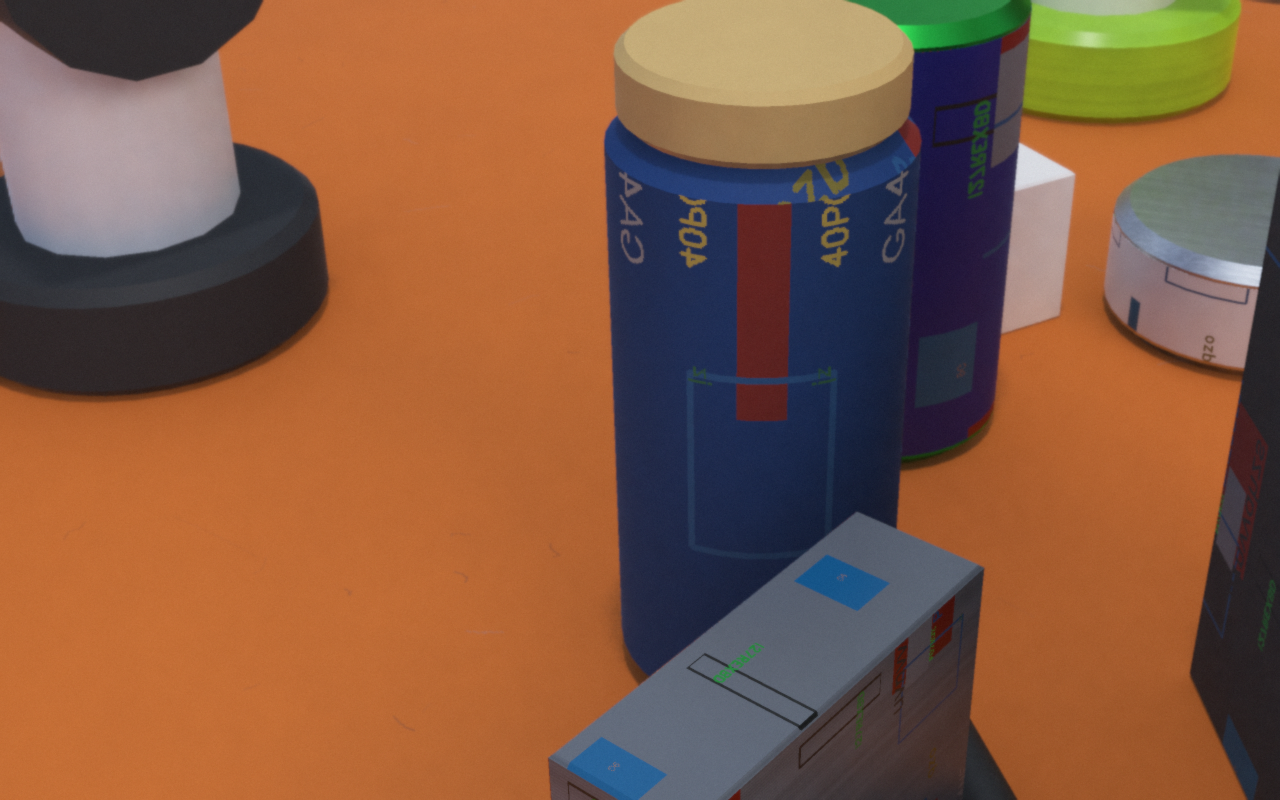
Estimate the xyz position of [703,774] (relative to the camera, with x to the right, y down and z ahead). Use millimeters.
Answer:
(10, 57, 273)

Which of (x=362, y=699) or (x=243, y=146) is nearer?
(x=362, y=699)

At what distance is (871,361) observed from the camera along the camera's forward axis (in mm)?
352

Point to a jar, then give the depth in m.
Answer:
[753, 296], 0.335 m

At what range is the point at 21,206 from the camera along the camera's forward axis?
520mm

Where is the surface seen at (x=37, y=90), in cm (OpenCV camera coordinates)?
(-16.5, -8.5, 49.2)

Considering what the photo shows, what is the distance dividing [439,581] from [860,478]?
124 mm

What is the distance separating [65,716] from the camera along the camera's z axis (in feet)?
1.320

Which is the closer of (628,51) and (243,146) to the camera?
(628,51)

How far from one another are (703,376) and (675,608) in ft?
0.197

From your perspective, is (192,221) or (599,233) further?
(599,233)

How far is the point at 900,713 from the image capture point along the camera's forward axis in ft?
1.014

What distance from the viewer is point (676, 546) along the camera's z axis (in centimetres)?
37.3

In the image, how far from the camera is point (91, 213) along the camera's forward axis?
51.0cm

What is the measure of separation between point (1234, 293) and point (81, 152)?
0.322m

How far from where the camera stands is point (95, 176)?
0.504 m

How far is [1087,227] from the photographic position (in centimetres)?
59.6

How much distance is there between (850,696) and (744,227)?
0.089 meters
